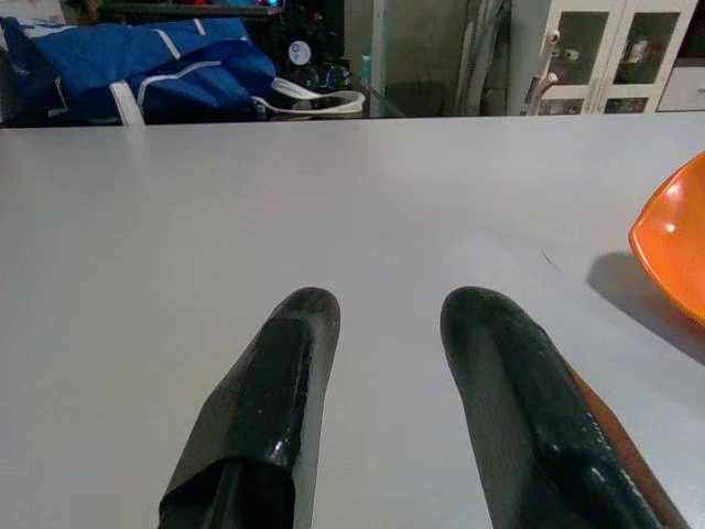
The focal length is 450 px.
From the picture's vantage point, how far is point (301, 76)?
3.070 ft

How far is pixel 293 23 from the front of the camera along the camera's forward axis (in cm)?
96.8

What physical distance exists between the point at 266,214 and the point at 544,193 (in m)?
0.280

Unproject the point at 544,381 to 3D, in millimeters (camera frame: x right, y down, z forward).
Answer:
(27, 17, 65)

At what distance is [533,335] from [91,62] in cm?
76.7

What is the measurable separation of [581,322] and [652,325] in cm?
4.5

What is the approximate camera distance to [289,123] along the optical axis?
0.681 m

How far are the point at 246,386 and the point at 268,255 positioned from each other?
0.941ft

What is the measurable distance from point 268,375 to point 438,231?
33.0 cm

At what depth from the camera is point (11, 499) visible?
0.581 feet

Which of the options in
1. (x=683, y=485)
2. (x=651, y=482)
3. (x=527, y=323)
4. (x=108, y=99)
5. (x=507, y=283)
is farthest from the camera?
(x=108, y=99)

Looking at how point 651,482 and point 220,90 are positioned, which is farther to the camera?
point 220,90

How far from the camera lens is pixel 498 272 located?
1.084 ft

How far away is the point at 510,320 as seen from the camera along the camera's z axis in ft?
0.262

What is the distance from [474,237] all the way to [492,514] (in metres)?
0.312

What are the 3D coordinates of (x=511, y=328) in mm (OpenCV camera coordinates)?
(26, 11, 77)

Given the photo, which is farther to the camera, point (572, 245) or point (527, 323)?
point (572, 245)

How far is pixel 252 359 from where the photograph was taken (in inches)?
2.81

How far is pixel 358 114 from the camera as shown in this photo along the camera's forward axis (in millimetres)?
788

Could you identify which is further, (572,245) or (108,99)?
(108,99)

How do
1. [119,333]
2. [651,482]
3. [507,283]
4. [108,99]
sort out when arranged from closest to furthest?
[651,482] → [119,333] → [507,283] → [108,99]

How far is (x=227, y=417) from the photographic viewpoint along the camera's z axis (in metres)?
0.062

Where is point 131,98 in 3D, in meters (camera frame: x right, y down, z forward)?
(-0.336, -0.243, 0.661)
